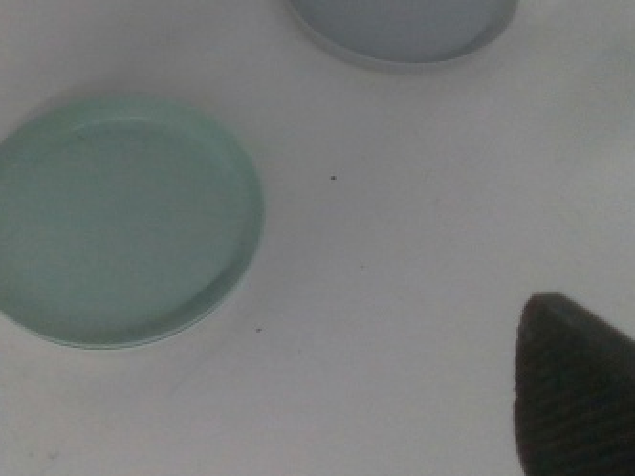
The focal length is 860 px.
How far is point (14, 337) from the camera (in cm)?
52.2
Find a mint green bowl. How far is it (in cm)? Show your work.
Pixel: (111, 220)
Opposite edges: (13, 318), (211, 121)
Size in the image = √((211 - 13)² + (318 - 121)²) = 279 px
Real size ≈ 19.0 cm
Distance from the camera = focal length × real size / size in the image = 860 × 19.0 / 279 = 58.6 cm
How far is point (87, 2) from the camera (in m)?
0.699
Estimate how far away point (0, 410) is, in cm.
49.4
